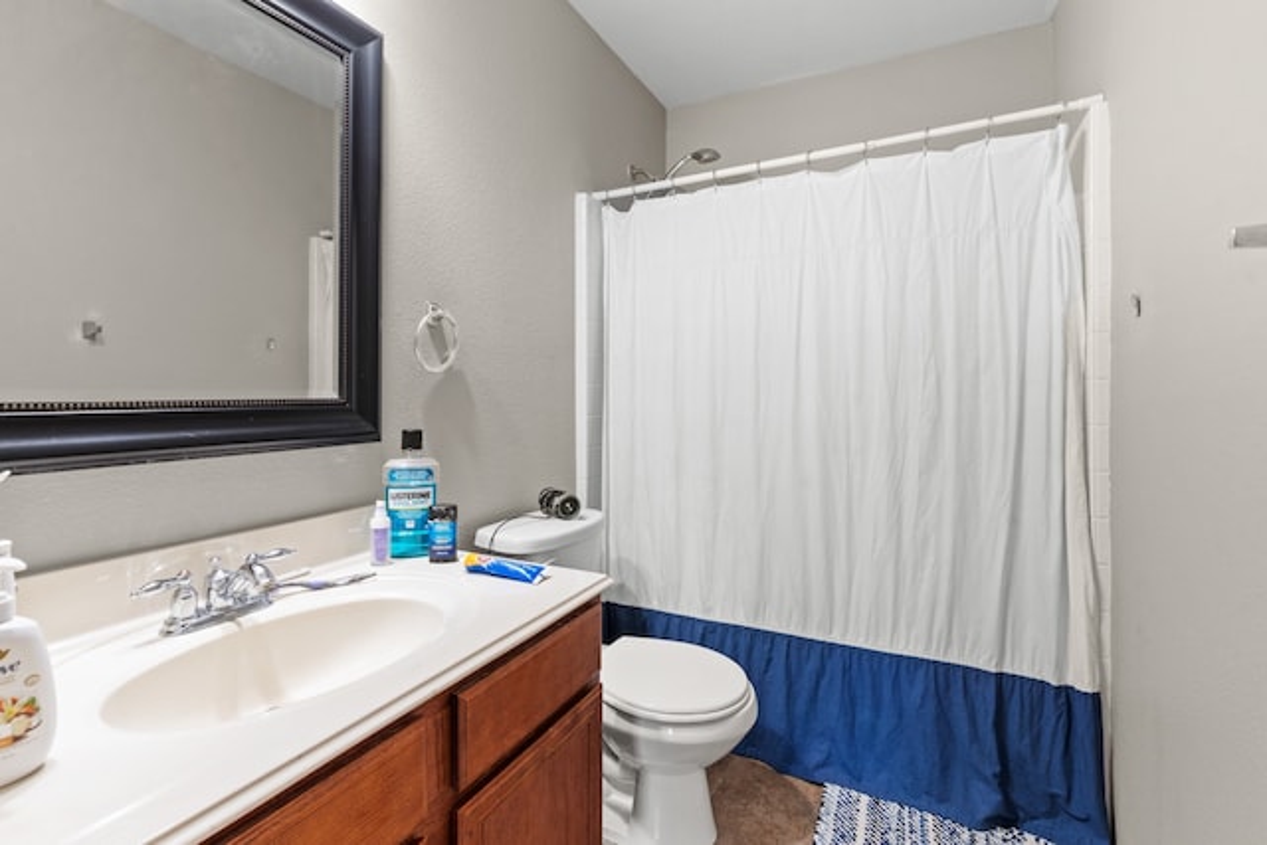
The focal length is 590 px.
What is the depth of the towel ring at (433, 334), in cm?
141.4
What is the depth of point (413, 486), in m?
1.212
